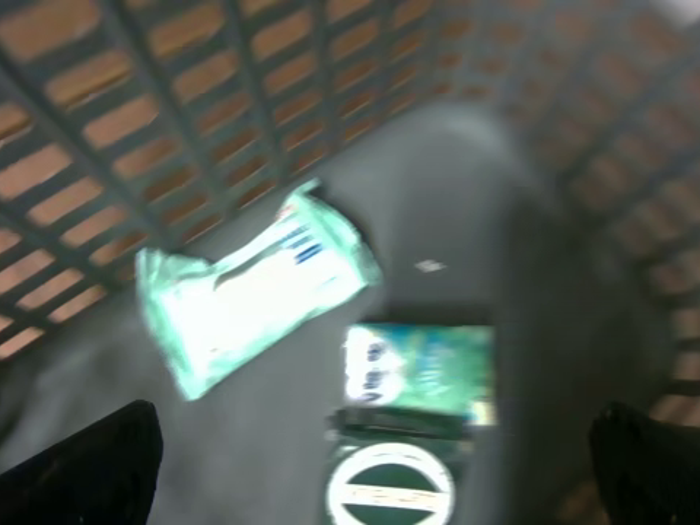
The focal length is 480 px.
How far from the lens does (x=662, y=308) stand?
0.271 m

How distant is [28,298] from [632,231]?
32.3 cm

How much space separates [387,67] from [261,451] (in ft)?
0.714

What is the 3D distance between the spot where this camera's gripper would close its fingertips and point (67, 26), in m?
0.144

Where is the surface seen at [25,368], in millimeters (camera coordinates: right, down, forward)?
(-174, 57, 261)

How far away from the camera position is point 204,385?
252 millimetres

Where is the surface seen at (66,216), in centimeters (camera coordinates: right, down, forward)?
(-11.9, -1.9, 20.3)

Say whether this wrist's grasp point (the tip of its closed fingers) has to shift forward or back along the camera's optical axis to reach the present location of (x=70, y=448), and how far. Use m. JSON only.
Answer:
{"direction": "back", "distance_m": 0.019}

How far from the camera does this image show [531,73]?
27.0 centimetres

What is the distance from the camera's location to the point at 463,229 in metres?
0.297

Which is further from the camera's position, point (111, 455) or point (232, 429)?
point (232, 429)

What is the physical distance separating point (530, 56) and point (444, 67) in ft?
0.166

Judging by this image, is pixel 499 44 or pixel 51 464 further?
pixel 499 44

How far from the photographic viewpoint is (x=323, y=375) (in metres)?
0.268

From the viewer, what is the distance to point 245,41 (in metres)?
0.185

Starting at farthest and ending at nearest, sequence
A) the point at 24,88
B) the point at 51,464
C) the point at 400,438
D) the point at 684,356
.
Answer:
1. the point at 684,356
2. the point at 400,438
3. the point at 24,88
4. the point at 51,464

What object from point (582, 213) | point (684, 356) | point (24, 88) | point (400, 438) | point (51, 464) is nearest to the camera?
point (51, 464)

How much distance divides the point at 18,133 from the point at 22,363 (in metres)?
0.152

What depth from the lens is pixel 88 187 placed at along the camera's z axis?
19.7 cm

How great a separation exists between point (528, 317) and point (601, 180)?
9.1 cm

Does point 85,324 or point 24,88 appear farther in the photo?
point 85,324

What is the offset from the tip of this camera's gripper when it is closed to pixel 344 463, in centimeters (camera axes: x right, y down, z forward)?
(-0.6, 6.7, 14.3)

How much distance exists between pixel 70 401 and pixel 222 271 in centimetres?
10.8

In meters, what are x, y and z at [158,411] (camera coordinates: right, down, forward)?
(-0.104, 0.081, 0.261)

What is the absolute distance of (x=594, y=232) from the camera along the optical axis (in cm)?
29.3

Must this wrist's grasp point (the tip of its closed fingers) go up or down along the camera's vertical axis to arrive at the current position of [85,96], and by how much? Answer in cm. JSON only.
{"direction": "up", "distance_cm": 9.0}

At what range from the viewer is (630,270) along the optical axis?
28.3 centimetres
